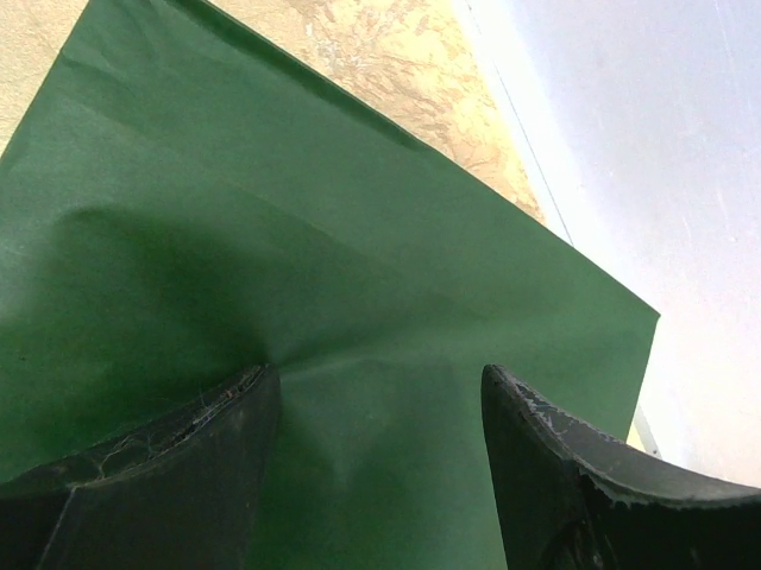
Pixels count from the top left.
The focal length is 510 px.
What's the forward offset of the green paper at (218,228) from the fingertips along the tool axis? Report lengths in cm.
about 2.4 centimeters

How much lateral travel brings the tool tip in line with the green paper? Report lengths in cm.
4.3 centimeters to the left

